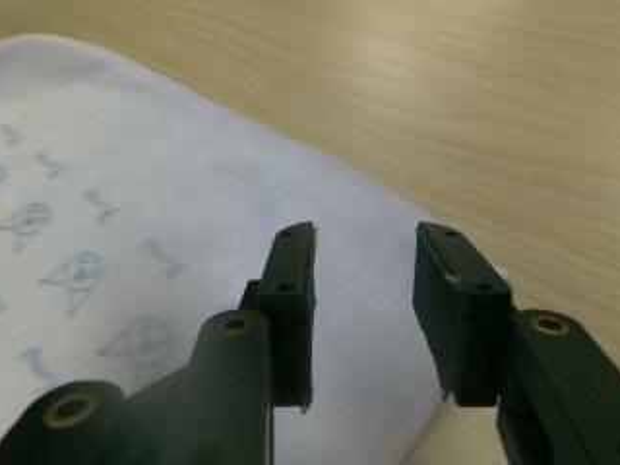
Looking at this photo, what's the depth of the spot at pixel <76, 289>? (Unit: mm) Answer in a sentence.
The estimated depth of the spot at pixel <76, 289> from the camera is 199 mm.
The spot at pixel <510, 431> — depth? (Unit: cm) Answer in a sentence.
Seen from the camera, the spot at pixel <510, 431> lies at a depth of 6.6 cm.
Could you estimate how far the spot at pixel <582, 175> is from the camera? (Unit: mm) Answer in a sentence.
The camera is separated from the spot at pixel <582, 175> by 171 mm.
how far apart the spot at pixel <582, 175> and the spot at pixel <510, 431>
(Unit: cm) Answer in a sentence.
A string stretched from the spot at pixel <582, 175> to the spot at pixel <510, 431> would measure 14.5 cm.
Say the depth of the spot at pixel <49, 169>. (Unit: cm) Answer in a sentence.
The depth of the spot at pixel <49, 169> is 24.8 cm.
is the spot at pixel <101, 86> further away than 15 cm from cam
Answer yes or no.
yes
